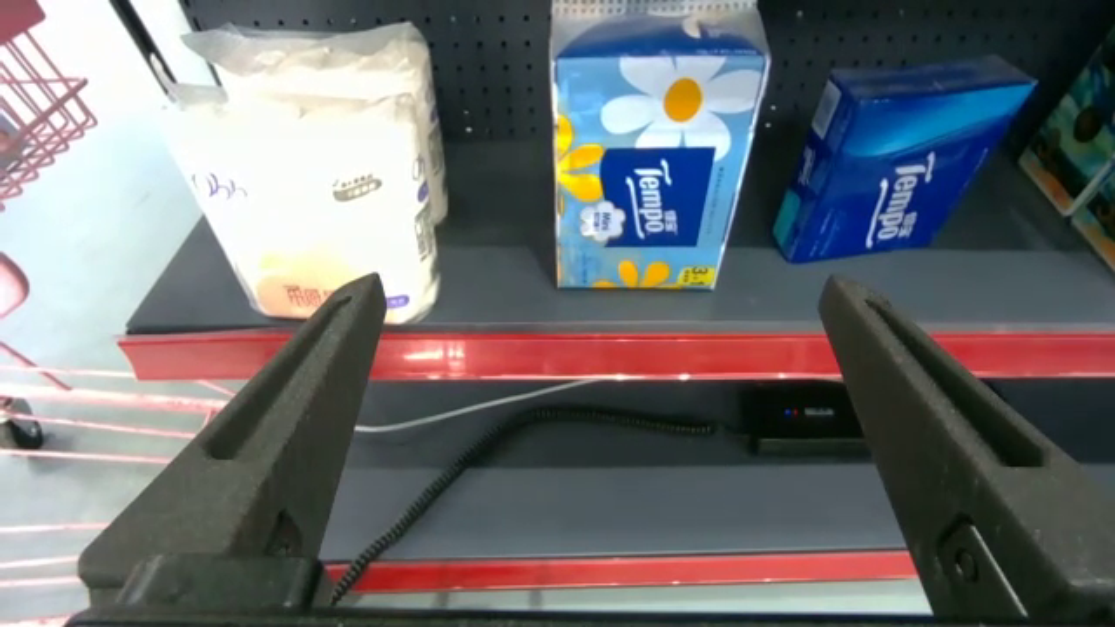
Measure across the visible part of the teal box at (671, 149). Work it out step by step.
Physical size: about 13.1 cm
Endpoints: (554, 152), (749, 148)
Size in the image = sqrt((749 - 554)^2 + (152 - 148)^2) = 195 px
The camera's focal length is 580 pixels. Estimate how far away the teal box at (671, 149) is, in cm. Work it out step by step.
Distance from the camera = focal length * physical size / size in the image = 580 * 13.1 / 195 = 39.0 cm
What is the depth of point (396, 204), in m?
0.40
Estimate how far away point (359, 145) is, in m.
0.37
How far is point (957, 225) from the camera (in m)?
0.56
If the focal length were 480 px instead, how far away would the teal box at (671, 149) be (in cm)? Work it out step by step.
Distance from the camera = focal length * physical size / size in the image = 480 * 13.1 / 195 = 32.2 cm
